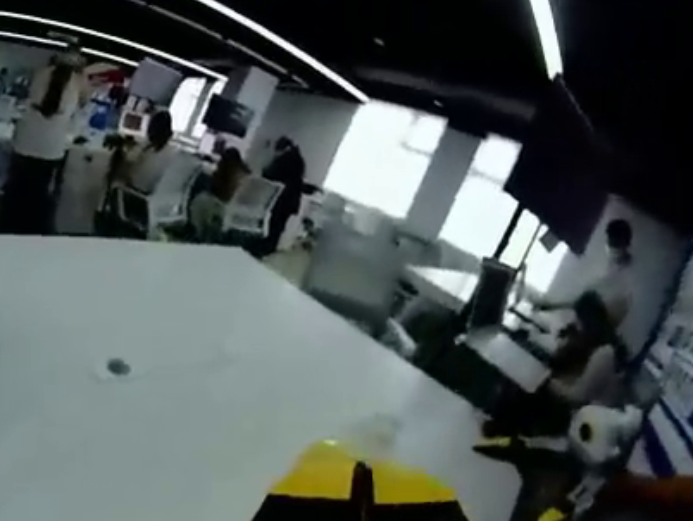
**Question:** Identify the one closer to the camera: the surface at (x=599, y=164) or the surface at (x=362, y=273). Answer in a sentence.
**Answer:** The surface at (x=599, y=164) is the nearer one.

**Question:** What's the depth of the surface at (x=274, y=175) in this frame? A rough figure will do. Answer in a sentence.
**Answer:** I'd say 3.4 m.

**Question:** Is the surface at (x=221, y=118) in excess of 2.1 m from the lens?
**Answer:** Yep

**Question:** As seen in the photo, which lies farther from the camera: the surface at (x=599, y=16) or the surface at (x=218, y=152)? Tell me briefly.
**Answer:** The surface at (x=218, y=152), I'd say.

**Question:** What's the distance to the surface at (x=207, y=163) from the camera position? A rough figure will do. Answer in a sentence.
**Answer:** It's about 3.4 m away.

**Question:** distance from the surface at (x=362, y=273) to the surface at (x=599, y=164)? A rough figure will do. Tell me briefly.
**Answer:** Close to 1.1 m.

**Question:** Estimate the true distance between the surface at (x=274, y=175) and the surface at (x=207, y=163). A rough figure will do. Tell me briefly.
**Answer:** Looks like 0.7 m.

